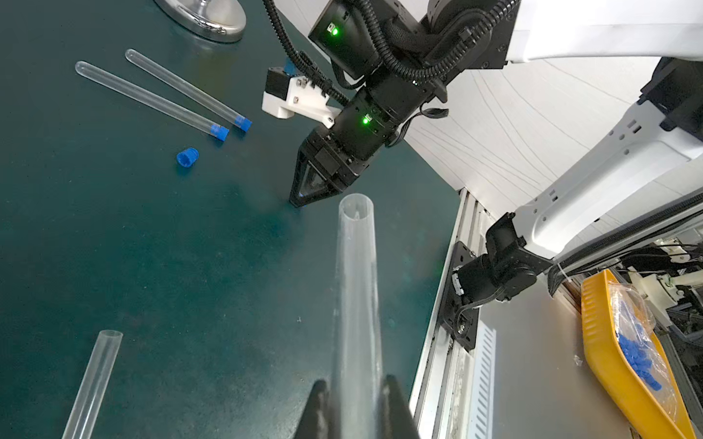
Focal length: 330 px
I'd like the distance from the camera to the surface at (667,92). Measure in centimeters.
Approx. 31.3 centimeters.
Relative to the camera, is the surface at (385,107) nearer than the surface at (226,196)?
Yes.
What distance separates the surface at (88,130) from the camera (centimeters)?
Approx. 32.4 centimeters.
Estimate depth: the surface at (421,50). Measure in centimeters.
Approx. 27.1 centimeters.
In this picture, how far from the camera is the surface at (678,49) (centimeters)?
Approx. 26.8 centimeters.
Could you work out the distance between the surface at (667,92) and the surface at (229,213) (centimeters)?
Approx. 45.8 centimeters.
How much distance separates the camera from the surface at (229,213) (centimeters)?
Approx. 37.0 centimeters.
